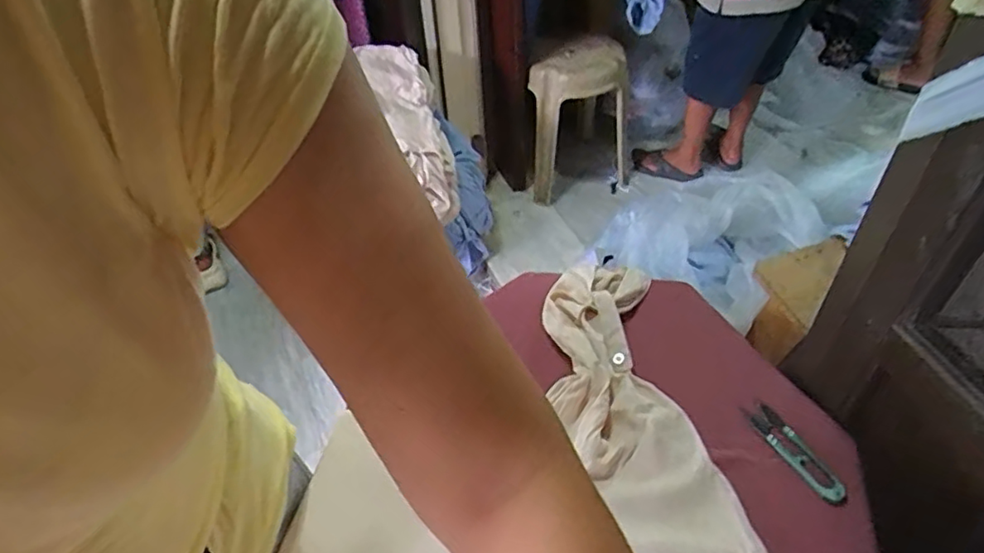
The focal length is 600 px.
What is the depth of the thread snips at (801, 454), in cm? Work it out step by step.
Opposite edges: (755, 410), (844, 504)
Actual span ≈ 10.7 cm
Apparent span = sqrt((844 - 755)^2 + (504 - 410)^2) = 129 px
Distance from the camera = focal length * actual span / apparent span = 600 * 10.7 / 129 = 49.8 cm
